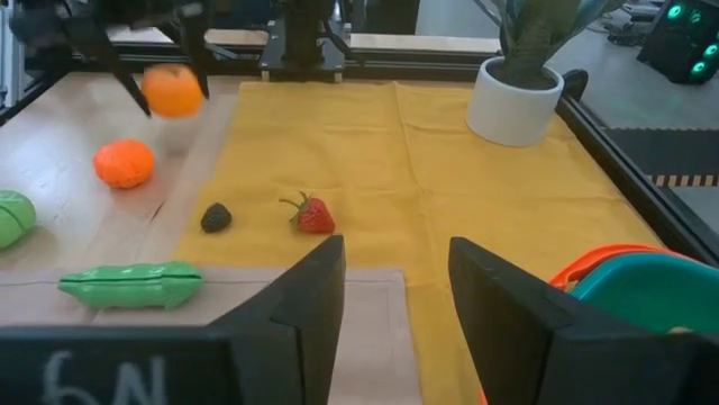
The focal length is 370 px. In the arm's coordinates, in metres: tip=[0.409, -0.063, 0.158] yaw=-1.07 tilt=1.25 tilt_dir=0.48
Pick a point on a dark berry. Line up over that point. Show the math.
Dark berry: pixel (216, 217)
Spot straight below the gripper: below the image
Offset right in the image ≈ -0.127 m
Offset up in the image ≈ 0.168 m
Image right, in the arm's axes = (cos(yaw), sin(yaw)) = (cos(-1.07), sin(-1.07)) = (0.480, -0.877)
Image up, in the arm's axes = (-sin(yaw), cos(yaw)) = (0.877, 0.480)
Move = offset right × image right + offset up × image up = -0.127 × (0.480, -0.877) + 0.168 × (0.877, 0.480) = (0.086, 0.192) m
New position = tip + move = (0.409, -0.063) + (0.086, 0.192) = (0.495, 0.129) m
Length of the move = √(0.086² + 0.192²) = 0.210 m
Lined up already (within 0.02 m)? 0.210 ≥ 0.02, so no
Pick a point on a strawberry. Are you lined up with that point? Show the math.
Strawberry: pixel (312, 214)
Spot straight below the gripper: below the image
Offset right in the image ≈ -0.042 m
Offset up in the image ≈ 0.168 m
Image right, in the arm's axes = (cos(yaw), sin(yaw)) = (cos(-1.07), sin(-1.07)) = (0.480, -0.877)
Image up, in the arm's axes = (-sin(yaw), cos(yaw)) = (0.877, 0.480)
Move = offset right × image right + offset up × image up = -0.042 × (0.480, -0.877) + 0.168 × (0.877, 0.480) = (0.127, 0.117) m
New position = tip + move = (0.409, -0.063) + (0.127, 0.117) = (0.536, 0.054) m
Length of the move = √(0.127² + 0.117²) = 0.173 m
Lined up (within 0.02 m)? 0.173 ≥ 0.02, so no
